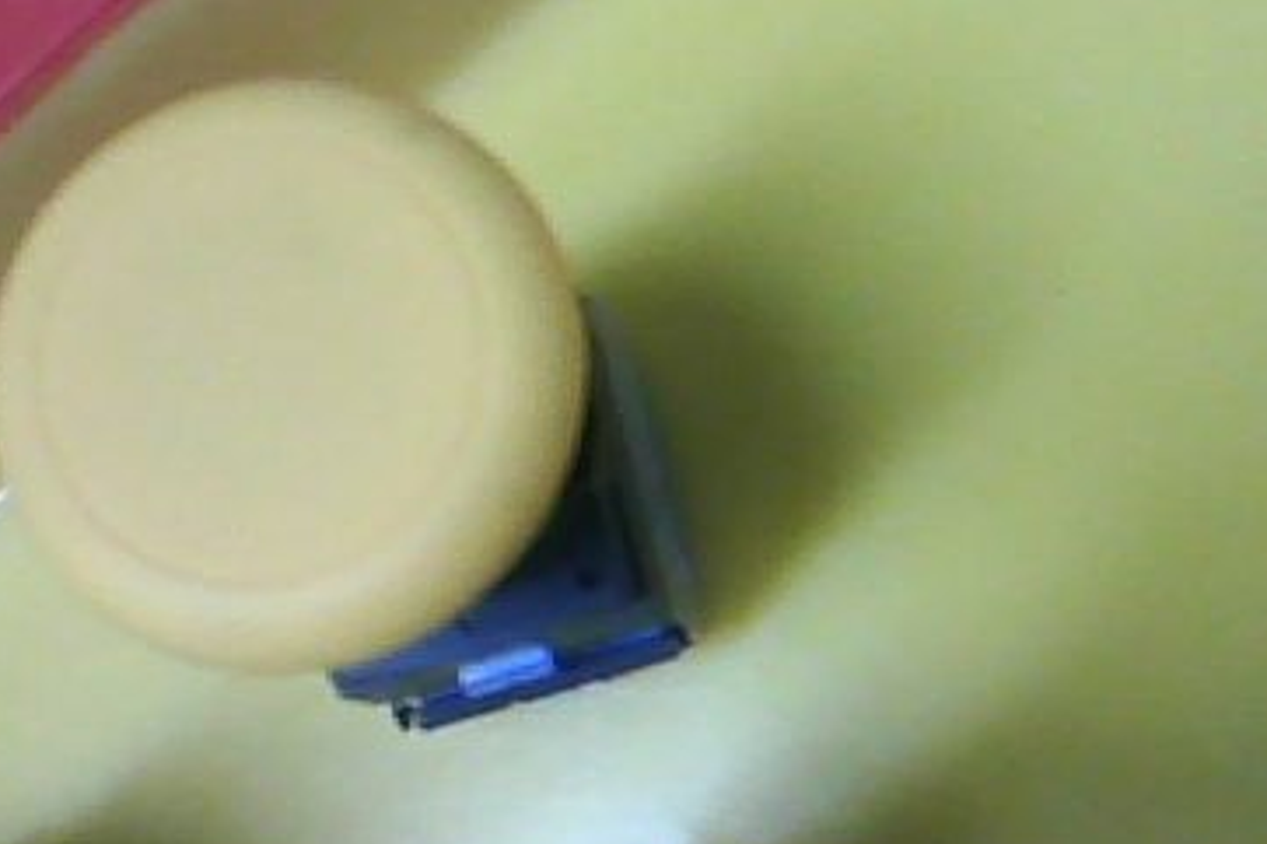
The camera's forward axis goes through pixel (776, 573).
> If the camera's axes are x forward, y left, z up, what are the coordinates of the yellow button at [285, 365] relative to the camera, in cm?
(11.1, 3.2, 1.3)
